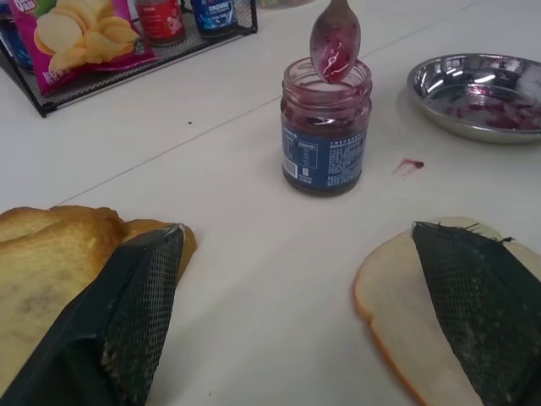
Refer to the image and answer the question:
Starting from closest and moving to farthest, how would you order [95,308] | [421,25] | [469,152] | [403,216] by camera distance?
[95,308] → [403,216] → [469,152] → [421,25]

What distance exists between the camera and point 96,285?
2.58 inches

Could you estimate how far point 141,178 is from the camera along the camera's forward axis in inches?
10.30

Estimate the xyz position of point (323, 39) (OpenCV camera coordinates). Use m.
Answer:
(0.029, -0.091, 0.180)

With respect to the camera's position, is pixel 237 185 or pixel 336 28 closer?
pixel 336 28

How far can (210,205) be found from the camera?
0.23 meters

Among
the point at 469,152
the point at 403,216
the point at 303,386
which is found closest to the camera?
the point at 303,386

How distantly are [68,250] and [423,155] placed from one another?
0.811 feet

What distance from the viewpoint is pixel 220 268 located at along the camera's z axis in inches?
7.78

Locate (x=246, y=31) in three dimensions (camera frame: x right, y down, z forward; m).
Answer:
(-0.032, -0.243, 0.460)

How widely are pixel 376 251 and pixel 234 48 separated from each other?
0.36m

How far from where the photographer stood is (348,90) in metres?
0.18

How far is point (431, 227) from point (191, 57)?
41.3 centimetres

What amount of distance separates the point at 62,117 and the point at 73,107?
0.064ft

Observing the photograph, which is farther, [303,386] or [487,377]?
[303,386]

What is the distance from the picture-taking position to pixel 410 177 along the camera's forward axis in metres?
0.24

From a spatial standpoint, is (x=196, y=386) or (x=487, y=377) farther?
(x=196, y=386)

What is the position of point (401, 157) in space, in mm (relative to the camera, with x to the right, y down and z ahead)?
(102, -38, 259)

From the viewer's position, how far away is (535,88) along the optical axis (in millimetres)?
289

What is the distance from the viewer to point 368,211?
222 mm

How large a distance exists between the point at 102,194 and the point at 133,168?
3.3cm

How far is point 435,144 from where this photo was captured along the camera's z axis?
0.27 meters
